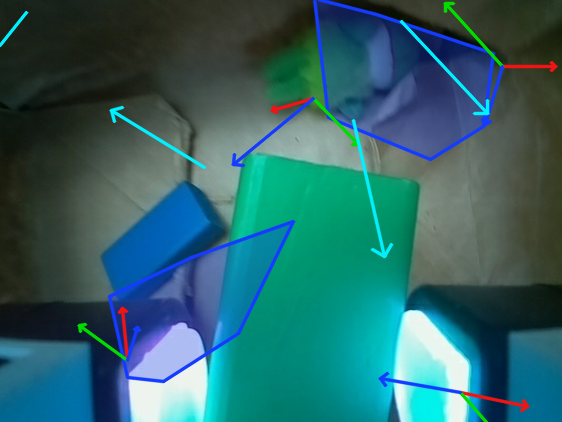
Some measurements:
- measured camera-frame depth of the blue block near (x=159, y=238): 7.8 inches.
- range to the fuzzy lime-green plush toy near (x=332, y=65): 7.0 inches.
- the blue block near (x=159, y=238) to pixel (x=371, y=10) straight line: 6.7 inches.
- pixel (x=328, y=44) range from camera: 6.9 inches.
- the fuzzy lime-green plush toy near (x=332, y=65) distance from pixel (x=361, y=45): 0.7 inches.
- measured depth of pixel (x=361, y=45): 6.9 inches.
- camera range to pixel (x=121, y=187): 8.8 inches.
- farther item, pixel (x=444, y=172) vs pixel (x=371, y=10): Pixel (x=444, y=172).
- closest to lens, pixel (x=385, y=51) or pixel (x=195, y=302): Pixel (x=385, y=51).
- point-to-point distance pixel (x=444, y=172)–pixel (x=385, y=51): 3.5 inches.
